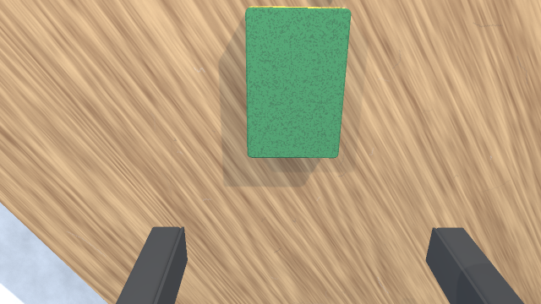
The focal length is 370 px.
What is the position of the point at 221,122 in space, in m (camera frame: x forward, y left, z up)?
(0.278, 0.037, 0.022)

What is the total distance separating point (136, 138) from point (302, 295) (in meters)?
0.20

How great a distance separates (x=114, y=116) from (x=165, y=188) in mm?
68

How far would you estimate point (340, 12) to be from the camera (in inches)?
8.82

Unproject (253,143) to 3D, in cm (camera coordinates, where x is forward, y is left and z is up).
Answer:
(25.6, 1.2, 0.6)

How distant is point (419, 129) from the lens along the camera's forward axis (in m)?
0.28

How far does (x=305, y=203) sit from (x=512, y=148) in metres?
0.17

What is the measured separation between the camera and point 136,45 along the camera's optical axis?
25.5 centimetres

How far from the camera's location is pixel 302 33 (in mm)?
228

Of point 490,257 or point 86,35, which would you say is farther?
point 490,257

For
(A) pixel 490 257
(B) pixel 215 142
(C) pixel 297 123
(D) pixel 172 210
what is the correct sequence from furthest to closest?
(A) pixel 490 257
(D) pixel 172 210
(B) pixel 215 142
(C) pixel 297 123

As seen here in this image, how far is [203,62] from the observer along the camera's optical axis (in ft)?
0.85

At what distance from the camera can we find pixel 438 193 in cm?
30.4

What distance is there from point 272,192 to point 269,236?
1.64 inches

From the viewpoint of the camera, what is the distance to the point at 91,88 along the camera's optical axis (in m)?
0.27

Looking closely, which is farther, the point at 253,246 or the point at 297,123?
the point at 253,246

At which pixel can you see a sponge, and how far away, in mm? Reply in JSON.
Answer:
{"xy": [295, 80], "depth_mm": 240}

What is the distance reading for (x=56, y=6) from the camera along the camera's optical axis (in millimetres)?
245
